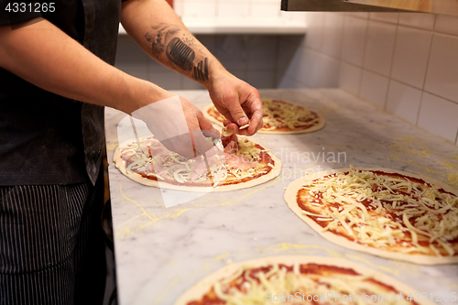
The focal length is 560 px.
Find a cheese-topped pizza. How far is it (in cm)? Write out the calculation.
Pixel: (200, 169)
Endpoints: (114, 160), (280, 168)
Apparent span = sqrt((280 - 114)**2 + (168 - 160)**2) = 166 px
Real span ~ 28.2 cm
Distance from the camera = focal length * real span / apparent span = 560 * 28.2 / 166 = 95.1 cm
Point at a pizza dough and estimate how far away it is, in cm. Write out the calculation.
Pixel: (299, 283)
Endpoints: (180, 296), (431, 303)
Apparent span = sqrt((431 - 180)**2 + (303 - 296)**2) = 251 px
Real span ~ 30.8 cm
Distance from the camera = focal length * real span / apparent span = 560 * 30.8 / 251 = 68.7 cm
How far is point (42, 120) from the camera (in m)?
0.838
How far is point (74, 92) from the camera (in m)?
0.783
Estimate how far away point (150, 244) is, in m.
0.751
